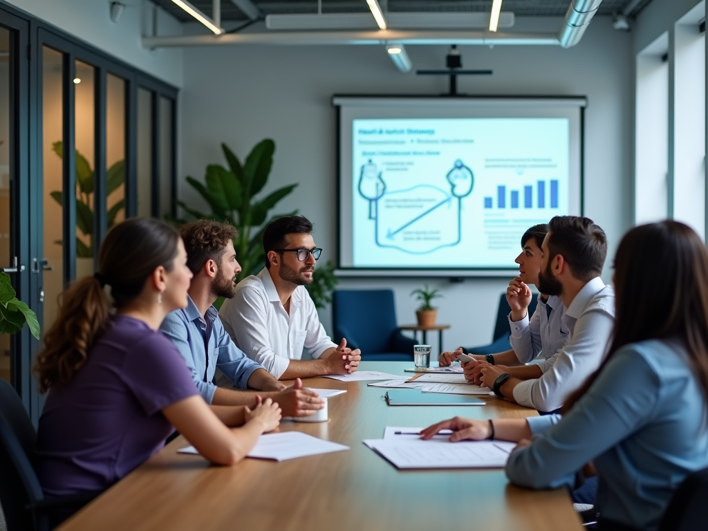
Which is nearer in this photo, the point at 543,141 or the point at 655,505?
the point at 655,505

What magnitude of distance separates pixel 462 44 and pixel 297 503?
232 inches

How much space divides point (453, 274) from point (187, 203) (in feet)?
8.19

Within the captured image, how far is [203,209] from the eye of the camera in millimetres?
7383

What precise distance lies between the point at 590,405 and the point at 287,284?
2181mm

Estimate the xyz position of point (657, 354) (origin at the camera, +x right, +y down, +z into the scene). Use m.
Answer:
(0.59, 0.17, 1.58)

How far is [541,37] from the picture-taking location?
19.7 feet

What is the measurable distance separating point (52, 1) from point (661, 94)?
486cm

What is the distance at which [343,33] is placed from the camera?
19.3 ft

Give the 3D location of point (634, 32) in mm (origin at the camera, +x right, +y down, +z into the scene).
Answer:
(2403, -2000, 6945)

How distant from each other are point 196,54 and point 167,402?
6.01m

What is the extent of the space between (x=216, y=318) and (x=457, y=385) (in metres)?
0.93

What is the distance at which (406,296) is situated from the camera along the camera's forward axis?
723 centimetres

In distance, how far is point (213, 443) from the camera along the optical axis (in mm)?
1834

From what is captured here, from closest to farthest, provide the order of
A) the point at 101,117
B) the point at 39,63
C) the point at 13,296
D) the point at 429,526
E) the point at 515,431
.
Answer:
the point at 429,526
the point at 515,431
the point at 13,296
the point at 39,63
the point at 101,117

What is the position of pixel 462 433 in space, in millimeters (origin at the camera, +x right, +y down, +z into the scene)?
(274, 424, 2039)

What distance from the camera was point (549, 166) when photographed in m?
7.05

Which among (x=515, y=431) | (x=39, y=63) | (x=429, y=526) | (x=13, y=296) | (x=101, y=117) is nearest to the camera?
(x=429, y=526)

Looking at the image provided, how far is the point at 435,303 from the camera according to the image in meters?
7.23

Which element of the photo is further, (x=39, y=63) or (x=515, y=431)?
(x=39, y=63)

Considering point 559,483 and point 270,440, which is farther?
point 270,440

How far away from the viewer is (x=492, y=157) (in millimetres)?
7051

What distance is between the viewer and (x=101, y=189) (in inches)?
229
